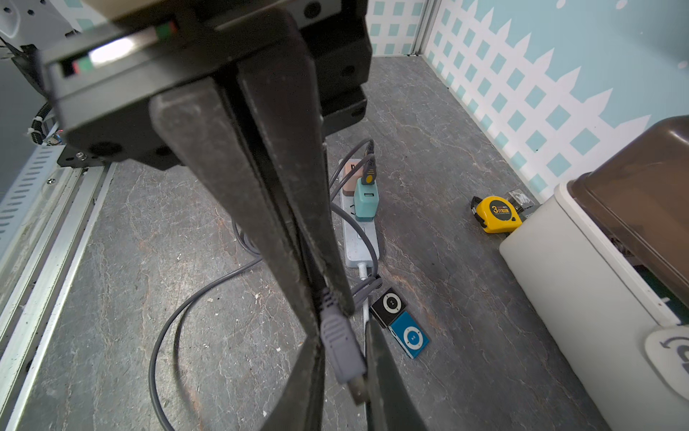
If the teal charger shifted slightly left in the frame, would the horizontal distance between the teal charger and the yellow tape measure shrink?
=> No.
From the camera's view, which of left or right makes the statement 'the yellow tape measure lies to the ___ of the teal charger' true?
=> Right.
